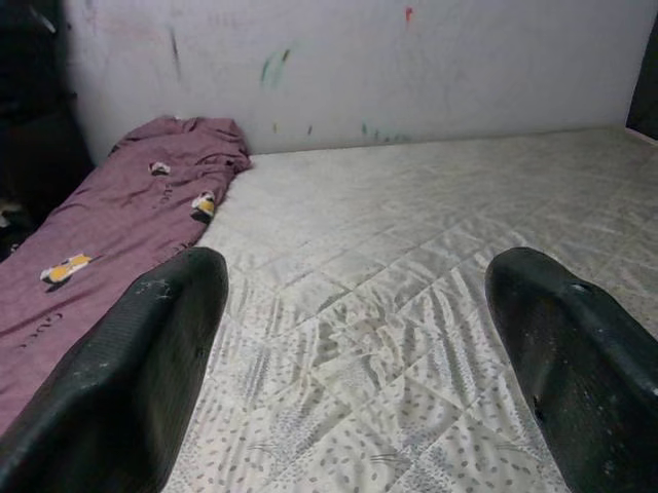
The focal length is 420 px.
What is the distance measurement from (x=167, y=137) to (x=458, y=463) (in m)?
1.183

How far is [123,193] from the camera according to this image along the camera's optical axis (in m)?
1.077

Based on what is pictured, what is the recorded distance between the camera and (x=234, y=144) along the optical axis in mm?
1279

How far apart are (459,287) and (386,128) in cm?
78.8

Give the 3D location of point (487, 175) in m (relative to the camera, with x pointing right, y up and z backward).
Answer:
(0.411, 0.190, -1.089)

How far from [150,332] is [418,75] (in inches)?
53.22

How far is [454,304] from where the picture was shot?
2.204ft

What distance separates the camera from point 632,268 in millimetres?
712

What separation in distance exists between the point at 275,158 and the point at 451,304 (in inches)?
32.89

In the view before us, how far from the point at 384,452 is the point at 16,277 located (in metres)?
0.791

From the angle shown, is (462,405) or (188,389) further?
(462,405)

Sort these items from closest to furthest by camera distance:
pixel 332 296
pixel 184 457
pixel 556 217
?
pixel 184 457 < pixel 332 296 < pixel 556 217

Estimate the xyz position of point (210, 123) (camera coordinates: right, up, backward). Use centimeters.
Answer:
(-37.6, 38.7, -130.1)

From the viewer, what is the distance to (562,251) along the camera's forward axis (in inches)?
30.44

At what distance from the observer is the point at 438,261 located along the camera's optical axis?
77.6cm

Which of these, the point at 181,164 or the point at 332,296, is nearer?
the point at 332,296

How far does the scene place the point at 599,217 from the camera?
86.3 cm

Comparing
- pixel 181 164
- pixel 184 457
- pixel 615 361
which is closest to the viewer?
pixel 615 361

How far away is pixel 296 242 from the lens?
87.5 cm

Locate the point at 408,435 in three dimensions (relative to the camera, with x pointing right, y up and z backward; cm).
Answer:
(9.1, -21.9, -48.3)

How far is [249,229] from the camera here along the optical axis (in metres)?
0.947

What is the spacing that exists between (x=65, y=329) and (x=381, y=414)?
0.525 metres

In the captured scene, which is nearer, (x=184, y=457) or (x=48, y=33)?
(x=184, y=457)
